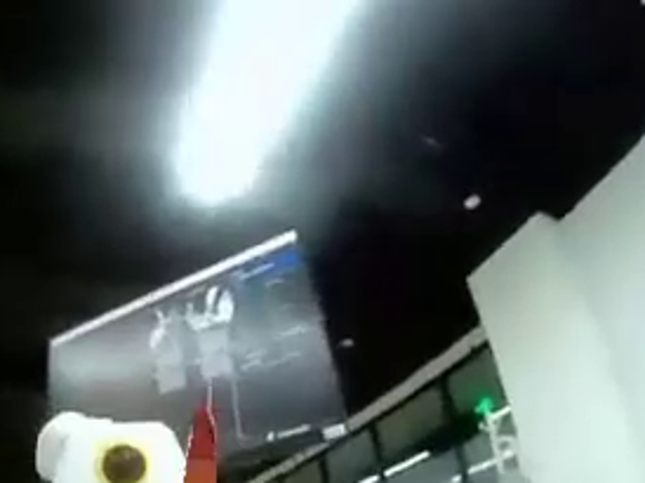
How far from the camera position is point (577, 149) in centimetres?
259.5

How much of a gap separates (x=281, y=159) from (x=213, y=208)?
42.5 cm

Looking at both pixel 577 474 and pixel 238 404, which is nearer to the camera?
pixel 238 404

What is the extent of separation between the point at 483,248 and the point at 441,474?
1.891 metres

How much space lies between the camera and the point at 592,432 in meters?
2.156

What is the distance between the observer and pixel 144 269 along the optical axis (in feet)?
8.417

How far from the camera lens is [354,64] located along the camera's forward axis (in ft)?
6.656

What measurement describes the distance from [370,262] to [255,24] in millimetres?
1637

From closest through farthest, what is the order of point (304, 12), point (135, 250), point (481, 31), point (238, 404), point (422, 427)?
point (238, 404)
point (304, 12)
point (481, 31)
point (135, 250)
point (422, 427)

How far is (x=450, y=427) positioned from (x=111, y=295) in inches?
109.30

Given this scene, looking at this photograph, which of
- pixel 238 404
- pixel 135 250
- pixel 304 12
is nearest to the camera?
pixel 238 404

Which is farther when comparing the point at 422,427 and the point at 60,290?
the point at 422,427

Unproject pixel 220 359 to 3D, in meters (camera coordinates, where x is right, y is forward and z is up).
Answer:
(-0.164, 0.776, -0.190)

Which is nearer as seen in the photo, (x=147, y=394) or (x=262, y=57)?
(x=147, y=394)

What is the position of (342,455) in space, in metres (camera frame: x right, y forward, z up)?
(0.267, 4.615, -2.083)

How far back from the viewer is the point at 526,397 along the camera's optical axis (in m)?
2.556

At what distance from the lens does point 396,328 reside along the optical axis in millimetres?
3478

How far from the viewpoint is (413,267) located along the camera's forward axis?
3.025m

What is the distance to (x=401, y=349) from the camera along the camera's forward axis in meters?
3.699

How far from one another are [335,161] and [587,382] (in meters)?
1.698

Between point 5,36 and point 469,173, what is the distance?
2255 millimetres

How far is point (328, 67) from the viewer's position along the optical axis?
2.015 m

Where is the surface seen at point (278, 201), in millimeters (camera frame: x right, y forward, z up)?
(-210, 2453, 196)
